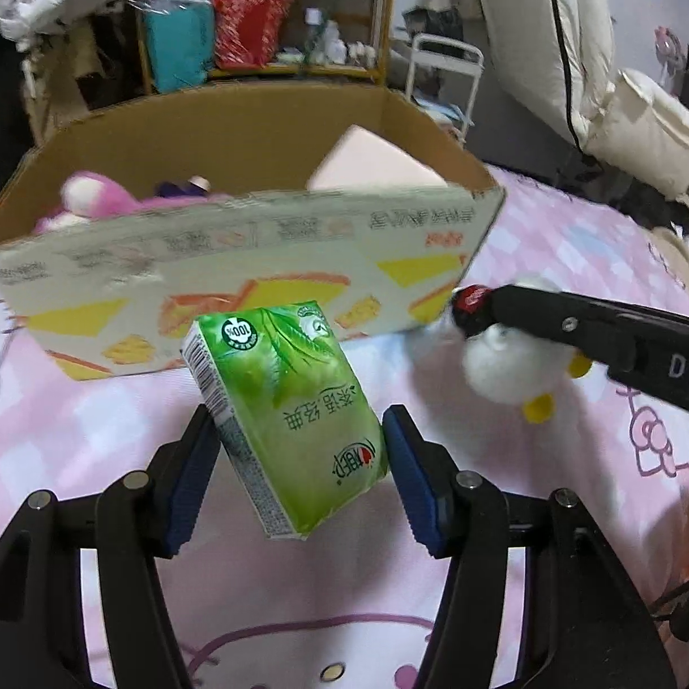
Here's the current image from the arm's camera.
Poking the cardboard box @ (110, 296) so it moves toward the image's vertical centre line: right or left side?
left
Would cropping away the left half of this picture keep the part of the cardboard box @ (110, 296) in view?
no
